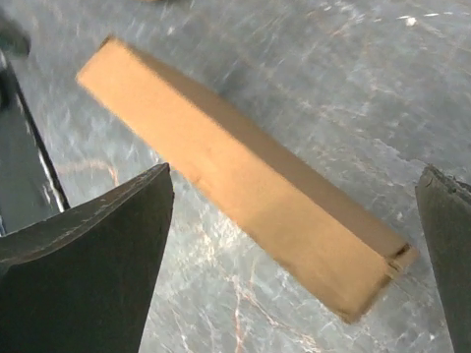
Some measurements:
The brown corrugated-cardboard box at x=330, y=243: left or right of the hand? I'm going with right.
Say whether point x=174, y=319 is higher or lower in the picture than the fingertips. Point x=174, y=319 is lower in the picture.
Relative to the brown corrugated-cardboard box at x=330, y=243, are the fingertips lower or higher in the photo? The fingertips are higher in the photo.
